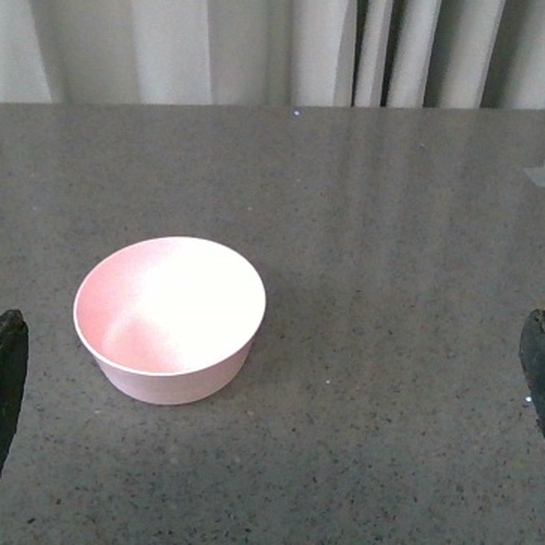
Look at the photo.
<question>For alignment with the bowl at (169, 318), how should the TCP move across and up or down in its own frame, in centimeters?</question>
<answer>Left by 4.8 centimeters / down by 21.7 centimeters</answer>
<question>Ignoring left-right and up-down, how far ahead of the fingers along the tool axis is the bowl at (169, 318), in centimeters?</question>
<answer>Approx. 24.3 centimeters</answer>
